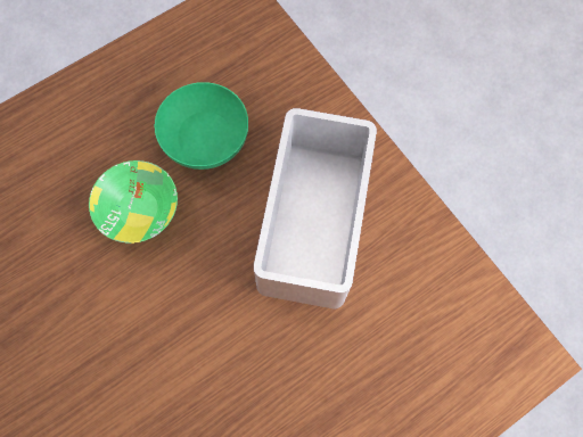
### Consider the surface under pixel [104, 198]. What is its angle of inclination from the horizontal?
44°

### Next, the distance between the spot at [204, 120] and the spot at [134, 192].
11.7 cm

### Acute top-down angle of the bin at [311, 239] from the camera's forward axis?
8°

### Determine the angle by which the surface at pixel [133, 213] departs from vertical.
90°

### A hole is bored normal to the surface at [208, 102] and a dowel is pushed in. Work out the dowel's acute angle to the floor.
51°

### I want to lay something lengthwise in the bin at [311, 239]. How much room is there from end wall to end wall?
17.2 cm

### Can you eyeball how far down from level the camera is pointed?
71°

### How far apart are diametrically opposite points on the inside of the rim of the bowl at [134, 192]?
9.3 cm

